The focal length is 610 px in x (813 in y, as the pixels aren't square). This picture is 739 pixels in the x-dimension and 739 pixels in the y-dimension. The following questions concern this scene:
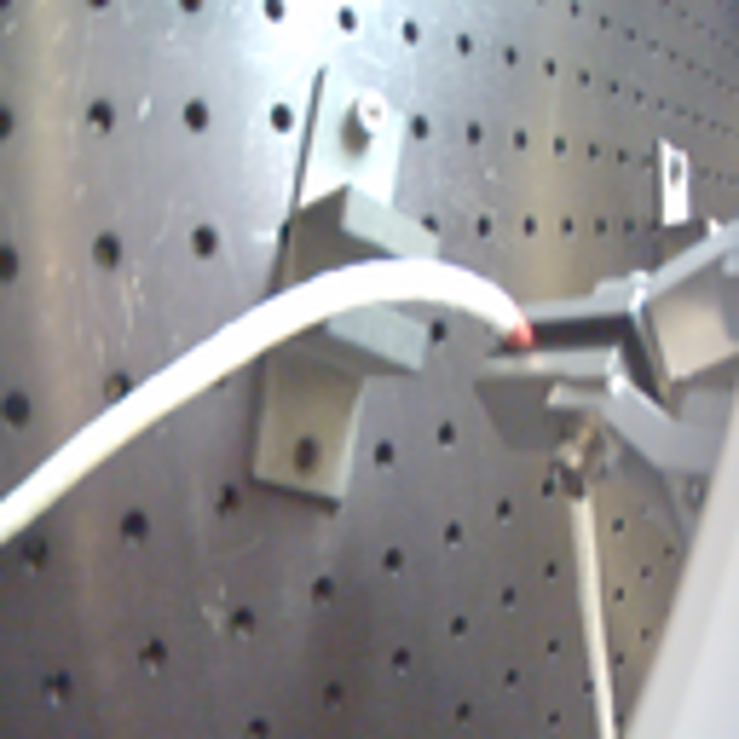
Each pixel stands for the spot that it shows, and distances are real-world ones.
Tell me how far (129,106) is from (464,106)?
0.109 metres

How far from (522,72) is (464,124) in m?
0.039

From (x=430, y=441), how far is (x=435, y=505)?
0.015 m

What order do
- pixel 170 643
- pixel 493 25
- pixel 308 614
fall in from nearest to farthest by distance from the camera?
pixel 170 643 → pixel 308 614 → pixel 493 25

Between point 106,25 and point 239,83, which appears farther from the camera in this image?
point 239,83

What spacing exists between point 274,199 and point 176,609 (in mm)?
81

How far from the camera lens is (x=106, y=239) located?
0.136 metres

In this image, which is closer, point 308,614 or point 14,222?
point 14,222

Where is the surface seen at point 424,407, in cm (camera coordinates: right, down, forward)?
(1.5, 0.7, 18.1)

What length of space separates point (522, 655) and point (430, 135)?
0.140 m

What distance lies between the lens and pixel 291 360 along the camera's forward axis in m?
0.151

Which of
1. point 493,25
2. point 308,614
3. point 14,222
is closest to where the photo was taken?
point 14,222

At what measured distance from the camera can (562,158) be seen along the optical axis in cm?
22.4

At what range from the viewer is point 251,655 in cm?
14.7

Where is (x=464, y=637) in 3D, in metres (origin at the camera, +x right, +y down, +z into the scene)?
(0.030, 0.065, 0.191)

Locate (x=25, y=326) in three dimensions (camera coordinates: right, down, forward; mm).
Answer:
(-75, -8, 116)

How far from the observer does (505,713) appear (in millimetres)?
204

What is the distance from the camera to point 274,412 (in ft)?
0.486

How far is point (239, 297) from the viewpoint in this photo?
146 millimetres

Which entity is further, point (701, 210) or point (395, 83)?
point (701, 210)

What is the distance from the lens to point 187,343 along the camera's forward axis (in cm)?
13.9

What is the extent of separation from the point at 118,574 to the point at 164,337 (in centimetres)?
4.3

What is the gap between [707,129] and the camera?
0.317 meters
